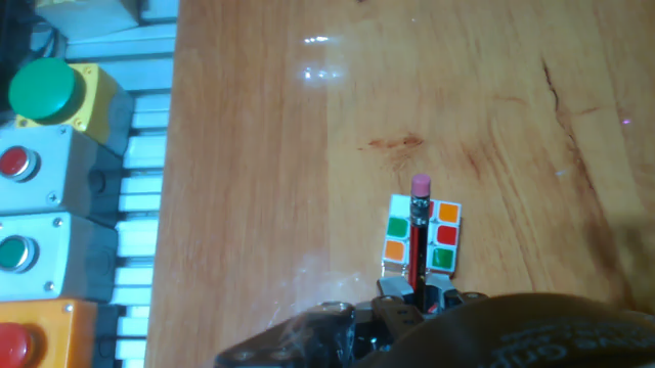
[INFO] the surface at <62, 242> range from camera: 37 cm
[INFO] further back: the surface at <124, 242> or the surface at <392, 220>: the surface at <124, 242>
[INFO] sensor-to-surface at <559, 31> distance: 46 cm
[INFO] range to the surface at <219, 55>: 50 cm
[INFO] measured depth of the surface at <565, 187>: 40 cm
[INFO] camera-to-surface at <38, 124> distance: 41 cm
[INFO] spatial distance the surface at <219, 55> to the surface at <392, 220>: 27 cm
